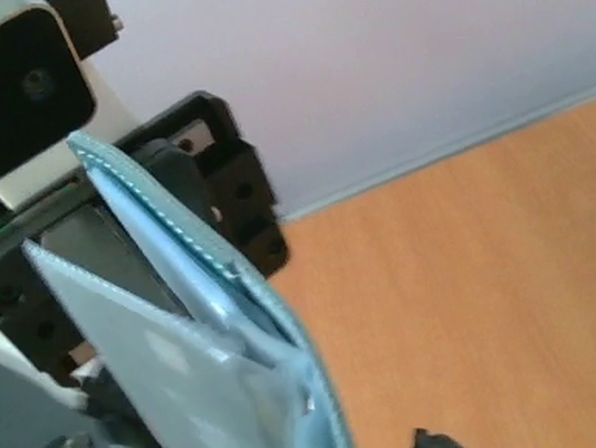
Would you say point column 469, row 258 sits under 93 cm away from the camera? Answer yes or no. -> yes
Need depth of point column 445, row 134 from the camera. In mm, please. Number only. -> 754
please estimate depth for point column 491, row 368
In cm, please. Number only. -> 51.0
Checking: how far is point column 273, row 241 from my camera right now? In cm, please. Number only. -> 22.2
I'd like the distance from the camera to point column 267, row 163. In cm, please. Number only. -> 74.8
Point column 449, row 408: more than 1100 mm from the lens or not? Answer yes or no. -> no
